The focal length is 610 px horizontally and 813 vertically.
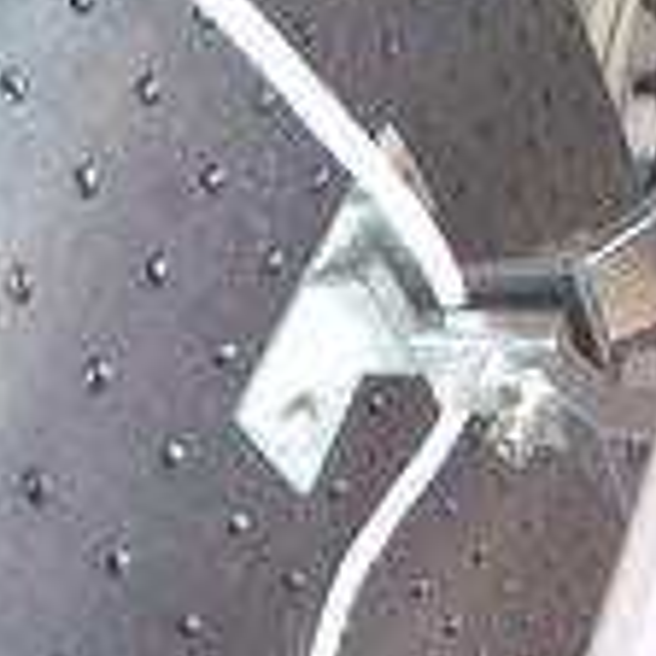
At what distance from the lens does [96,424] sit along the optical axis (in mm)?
138

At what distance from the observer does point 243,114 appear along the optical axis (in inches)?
6.47

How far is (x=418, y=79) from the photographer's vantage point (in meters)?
0.210

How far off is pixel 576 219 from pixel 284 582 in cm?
19.7

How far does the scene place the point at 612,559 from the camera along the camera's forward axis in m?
0.305

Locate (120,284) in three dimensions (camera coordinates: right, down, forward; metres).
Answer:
(-0.050, -0.008, 0.142)

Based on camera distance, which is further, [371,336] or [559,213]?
[559,213]

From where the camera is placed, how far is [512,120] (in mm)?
246

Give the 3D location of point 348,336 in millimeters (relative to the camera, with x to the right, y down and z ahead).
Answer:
(6, 2, 179)

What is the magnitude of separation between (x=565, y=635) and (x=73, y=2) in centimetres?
28.6

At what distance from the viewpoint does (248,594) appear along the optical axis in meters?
0.163

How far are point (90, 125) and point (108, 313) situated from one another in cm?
3.4

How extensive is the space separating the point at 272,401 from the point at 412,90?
0.098 meters

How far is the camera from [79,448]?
13.5cm

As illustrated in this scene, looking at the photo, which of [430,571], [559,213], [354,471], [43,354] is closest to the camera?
[43,354]

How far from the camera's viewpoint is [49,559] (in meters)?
0.129

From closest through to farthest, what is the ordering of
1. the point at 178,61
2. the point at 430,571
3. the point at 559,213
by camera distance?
the point at 178,61 → the point at 430,571 → the point at 559,213

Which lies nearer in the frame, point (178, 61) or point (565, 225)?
point (178, 61)

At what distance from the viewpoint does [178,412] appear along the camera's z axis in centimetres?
15.1

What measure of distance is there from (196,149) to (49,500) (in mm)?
76

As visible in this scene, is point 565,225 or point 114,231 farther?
point 565,225

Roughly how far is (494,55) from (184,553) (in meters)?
0.189

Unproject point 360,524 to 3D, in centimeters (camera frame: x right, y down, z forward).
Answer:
(1.0, 4.6, 18.9)
